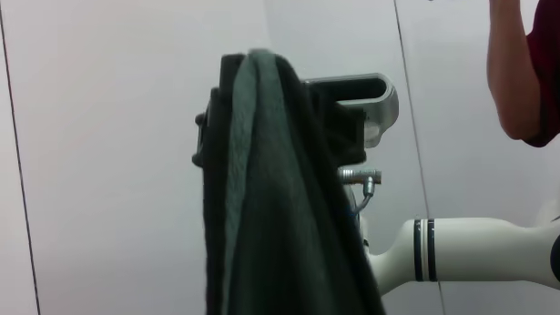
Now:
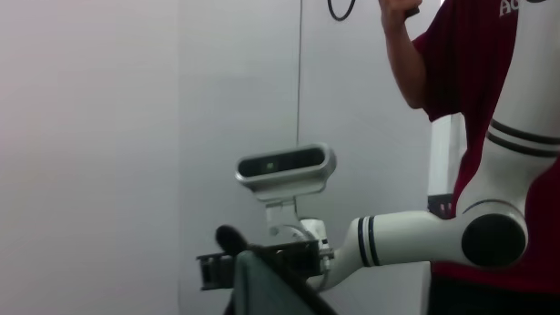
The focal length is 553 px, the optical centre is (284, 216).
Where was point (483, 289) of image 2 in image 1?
out of view
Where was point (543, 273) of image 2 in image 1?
out of view
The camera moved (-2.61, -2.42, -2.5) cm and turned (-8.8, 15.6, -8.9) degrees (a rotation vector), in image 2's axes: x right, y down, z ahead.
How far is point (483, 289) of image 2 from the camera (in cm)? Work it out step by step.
Same point in image 1: out of view, so can't triangulate
Depth by eye ≈ 94.4 cm
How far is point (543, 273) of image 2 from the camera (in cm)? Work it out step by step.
Same point in image 1: out of view, so can't triangulate
Depth by eye ≈ 89.8 cm
